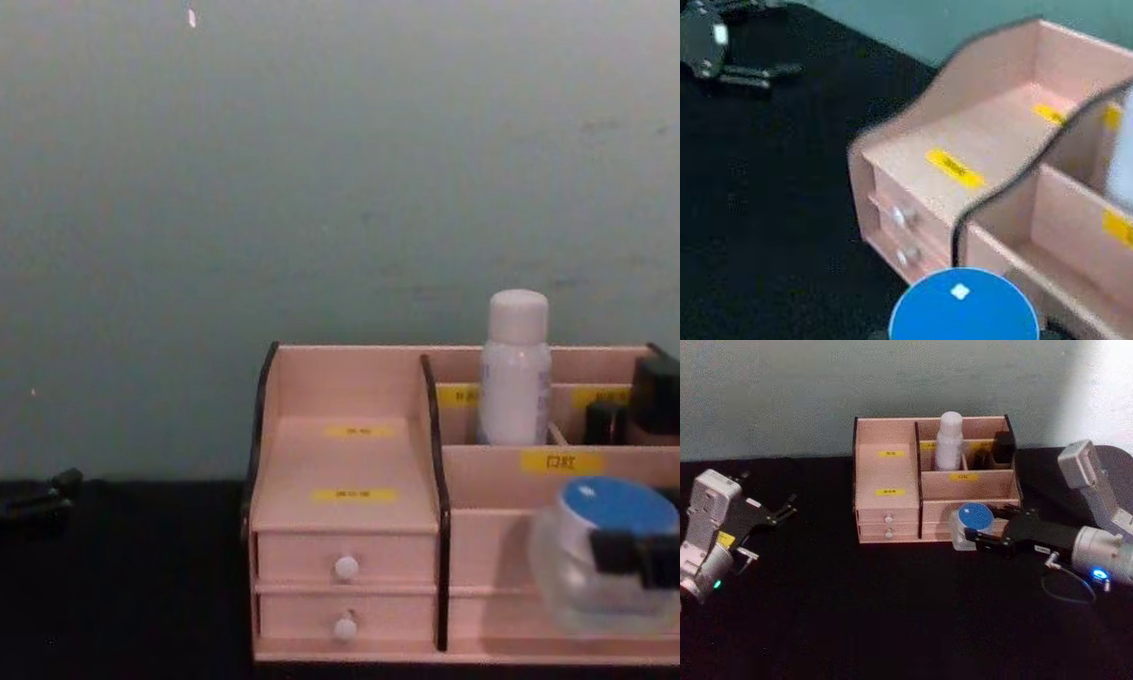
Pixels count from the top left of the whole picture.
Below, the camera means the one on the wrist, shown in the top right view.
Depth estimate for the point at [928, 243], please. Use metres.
Around 0.317 metres.

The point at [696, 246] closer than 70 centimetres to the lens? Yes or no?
Yes.

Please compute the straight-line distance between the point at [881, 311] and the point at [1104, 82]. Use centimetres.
Around 23.1 centimetres.

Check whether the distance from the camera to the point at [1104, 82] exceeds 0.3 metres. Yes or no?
Yes.

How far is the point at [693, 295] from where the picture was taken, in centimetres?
Around 35.5 centimetres.

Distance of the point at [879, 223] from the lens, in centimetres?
Around 38.3 centimetres.

